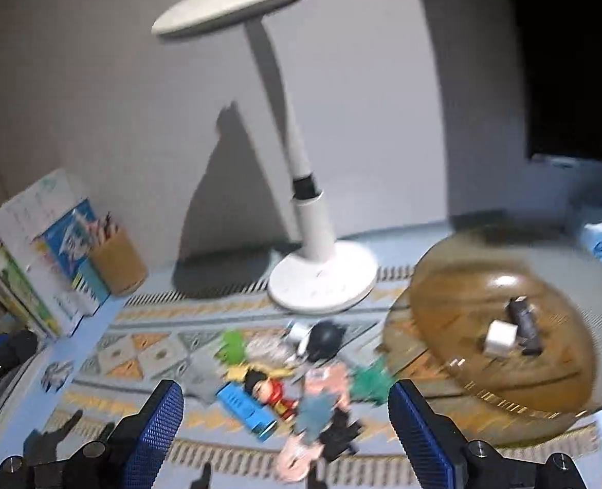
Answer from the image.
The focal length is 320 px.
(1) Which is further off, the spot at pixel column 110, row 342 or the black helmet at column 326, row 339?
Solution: The farther one is the spot at pixel column 110, row 342.
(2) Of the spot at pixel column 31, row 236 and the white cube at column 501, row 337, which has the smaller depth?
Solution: Should be the white cube at column 501, row 337.
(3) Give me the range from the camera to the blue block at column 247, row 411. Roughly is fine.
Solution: It's about 28 centimeters away.
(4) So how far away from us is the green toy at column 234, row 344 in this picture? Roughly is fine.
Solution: It's 35 centimeters away.
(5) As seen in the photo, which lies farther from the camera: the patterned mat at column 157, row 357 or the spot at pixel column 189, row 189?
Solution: I think the spot at pixel column 189, row 189.
